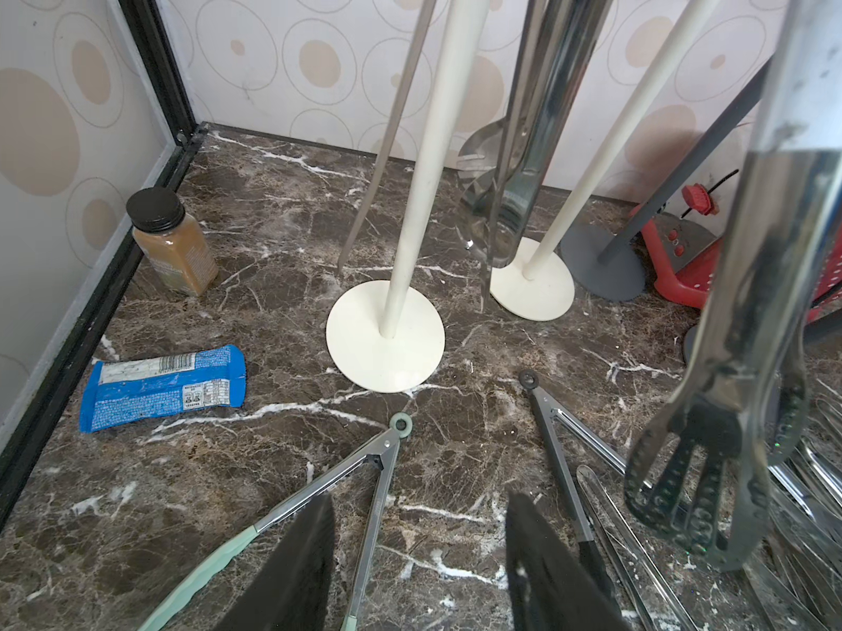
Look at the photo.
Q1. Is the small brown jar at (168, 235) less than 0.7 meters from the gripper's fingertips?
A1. Yep.

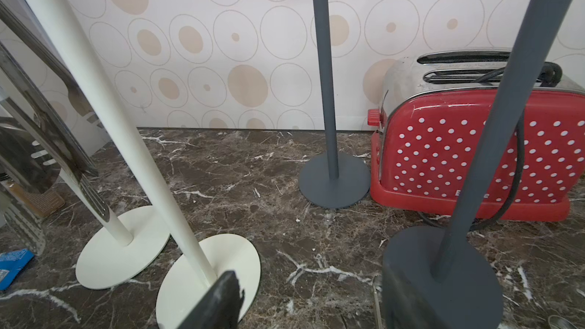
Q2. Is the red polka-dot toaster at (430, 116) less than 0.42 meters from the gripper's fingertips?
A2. Yep.

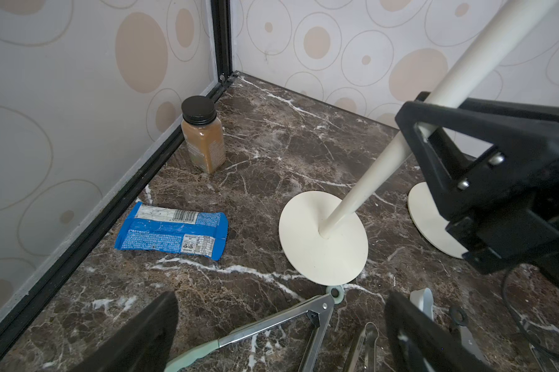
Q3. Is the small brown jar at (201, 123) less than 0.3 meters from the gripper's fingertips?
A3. Yep.

